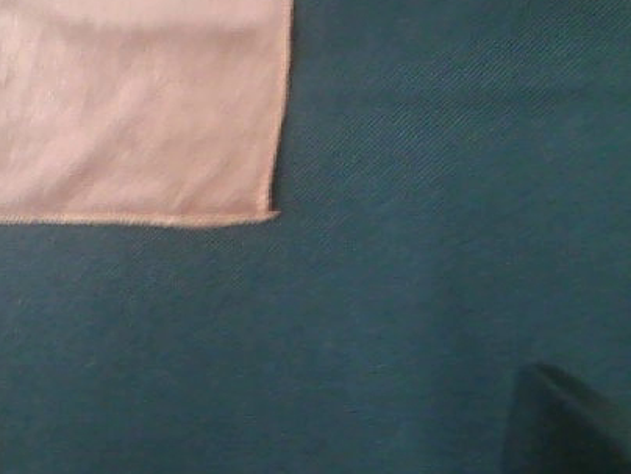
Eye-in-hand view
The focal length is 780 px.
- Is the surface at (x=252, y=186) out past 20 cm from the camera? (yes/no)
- Yes
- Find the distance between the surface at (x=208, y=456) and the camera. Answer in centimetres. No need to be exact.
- 34 cm
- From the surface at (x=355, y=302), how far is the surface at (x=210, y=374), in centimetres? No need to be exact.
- 7 cm
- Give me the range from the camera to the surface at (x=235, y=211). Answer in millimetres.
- 362 mm
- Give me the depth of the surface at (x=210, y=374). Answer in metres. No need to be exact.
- 0.35 m
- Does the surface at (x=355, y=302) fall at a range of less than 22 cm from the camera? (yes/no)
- No
